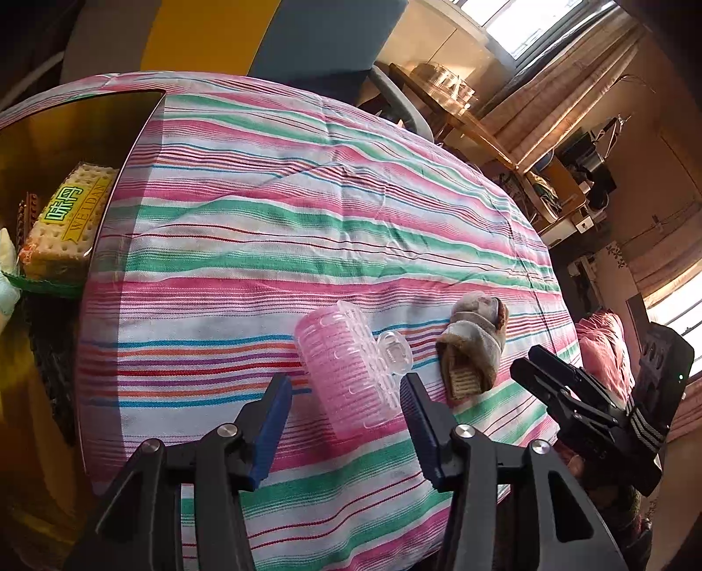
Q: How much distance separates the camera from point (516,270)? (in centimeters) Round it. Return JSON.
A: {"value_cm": 37}
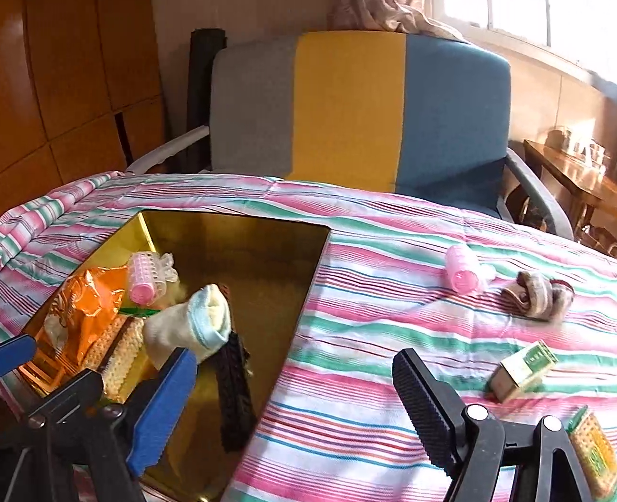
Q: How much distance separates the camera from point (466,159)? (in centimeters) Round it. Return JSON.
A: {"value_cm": 83}
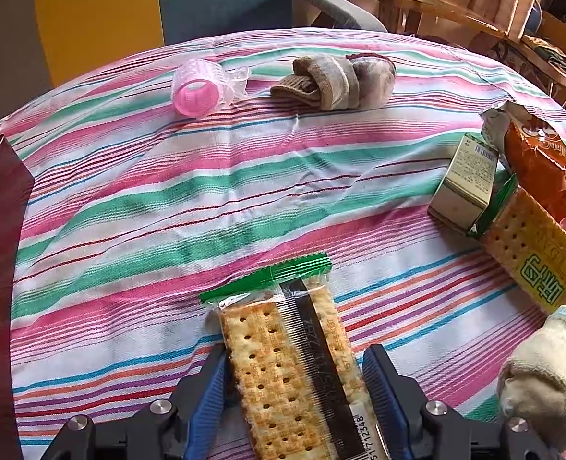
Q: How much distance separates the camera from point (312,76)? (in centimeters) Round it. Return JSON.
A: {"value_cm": 21}
